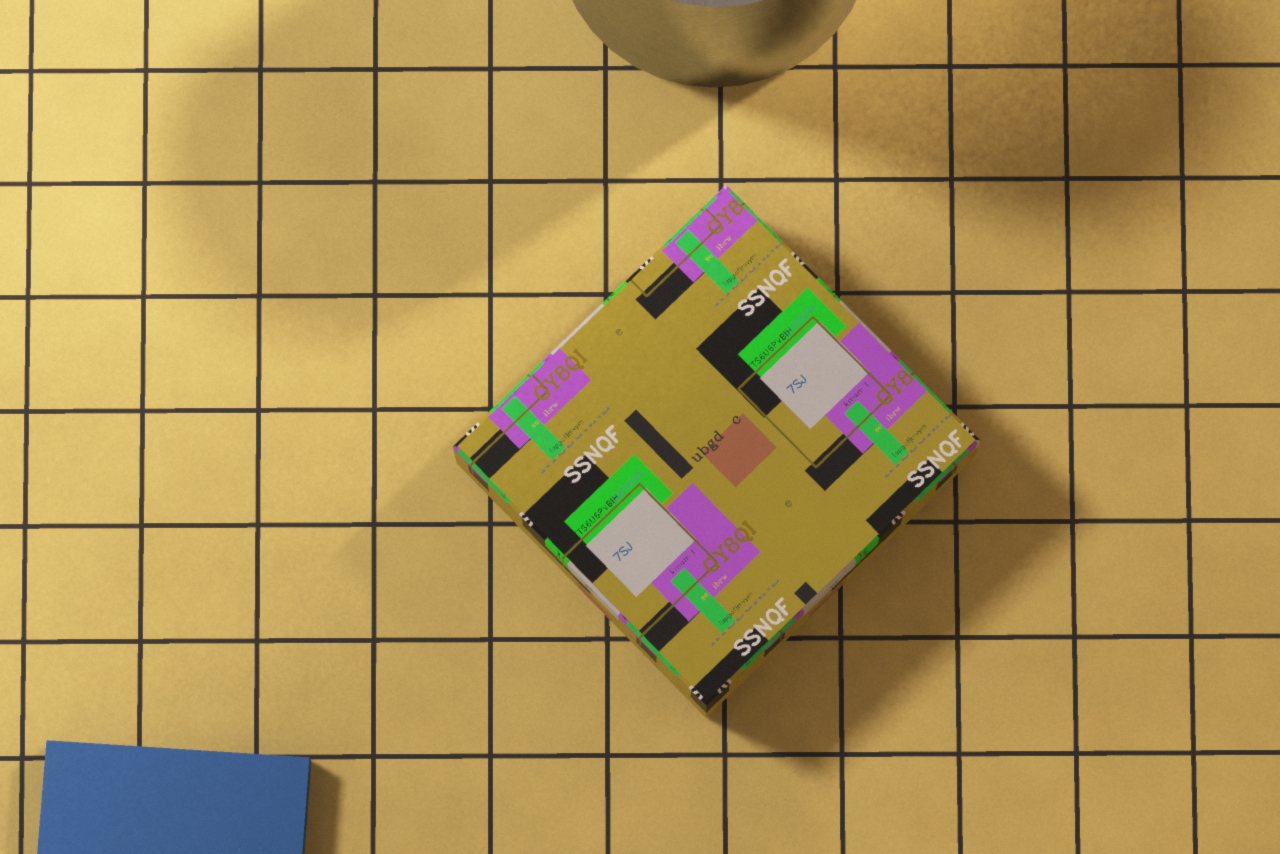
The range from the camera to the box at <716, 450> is 1.3 m.
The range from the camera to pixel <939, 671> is 1.3 m.
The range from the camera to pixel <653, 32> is 1.3 m.
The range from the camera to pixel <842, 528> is 1.3 m.
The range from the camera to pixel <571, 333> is 1.3 m.
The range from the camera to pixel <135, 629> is 1.3 m.
